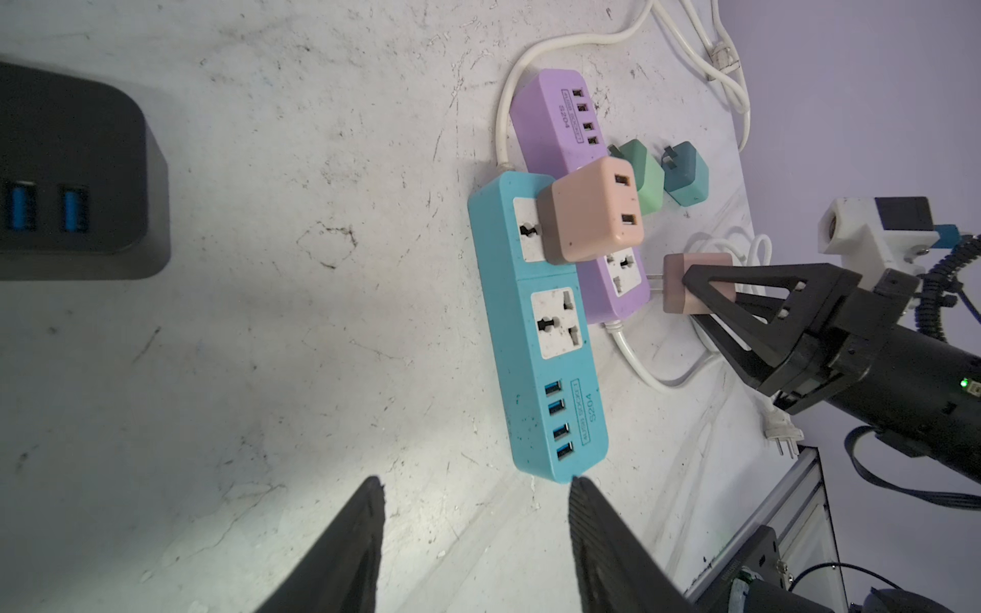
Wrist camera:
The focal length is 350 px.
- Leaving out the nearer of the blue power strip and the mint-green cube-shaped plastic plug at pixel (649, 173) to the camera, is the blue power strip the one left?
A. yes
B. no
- B
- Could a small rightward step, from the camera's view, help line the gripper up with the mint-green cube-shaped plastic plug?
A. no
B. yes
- B
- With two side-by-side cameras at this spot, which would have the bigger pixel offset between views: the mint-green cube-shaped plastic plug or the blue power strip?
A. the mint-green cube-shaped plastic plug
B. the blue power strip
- B
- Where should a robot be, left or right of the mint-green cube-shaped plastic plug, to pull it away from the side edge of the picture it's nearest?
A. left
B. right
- A
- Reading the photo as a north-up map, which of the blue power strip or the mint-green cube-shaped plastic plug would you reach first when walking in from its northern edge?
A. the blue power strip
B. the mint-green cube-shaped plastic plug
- B
